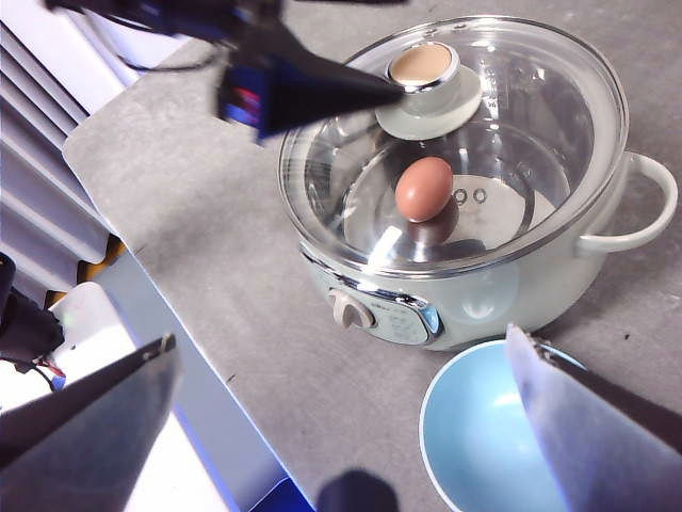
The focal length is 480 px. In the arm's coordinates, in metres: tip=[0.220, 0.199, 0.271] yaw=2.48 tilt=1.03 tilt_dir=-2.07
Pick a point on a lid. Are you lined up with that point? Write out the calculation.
Lid: pixel (533, 128)
Spot straight below the gripper: (438, 509)
Offset right in the image ≈ 0.110 m
Offset up in the image ≈ 0.252 m
Image right, in the arm's axes = (cos(yaw), sin(yaw)) = (cos(2.48), sin(2.48)) = (-0.789, 0.614)
Image up, in the arm's axes = (-sin(yaw), cos(yaw)) = (-0.614, -0.789)
Move = offset right · image right + offset up · image up = 0.110 · (-0.789, 0.614) + 0.252 · (-0.614, -0.789) = (-0.242, -0.131) m
Target = tip + move = (0.220, 0.199) + (-0.242, -0.131) = (-0.022, 0.068) m
Distance to move = √((-0.242)² + (-0.131)²) = 0.275 m
Lined up (within 0.02 m)? 0.275 ≥ 0.02, so no
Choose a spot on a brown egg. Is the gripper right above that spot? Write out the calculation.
Brown egg: pixel (425, 189)
Spot straight below the gripper: (438, 509)
Offset right in the image ≈ 0.021 m, after correcting for the viewing angle (in raw pixels, the point is left of the landing spot)
Offset up in the image ≈ 0.208 m
Image right, in the arm's axes = (cos(yaw), sin(yaw)) = (cos(2.48), sin(2.48)) = (-0.789, 0.614)
Image up, in the arm's axes = (-sin(yaw), cos(yaw)) = (-0.614, -0.789)
Move = offset right · image right + offset up · image up = 0.021 · (-0.789, 0.614) + 0.208 · (-0.614, -0.789) = (-0.144, -0.151) m
Target = tip + move = (0.220, 0.199) + (-0.144, -0.151) = (0.076, 0.048) m
Distance to move = √((-0.144)² + (-0.151)²) = 0.209 m
Lined up (within 0.02 m)? 0.209 ≥ 0.02, so no
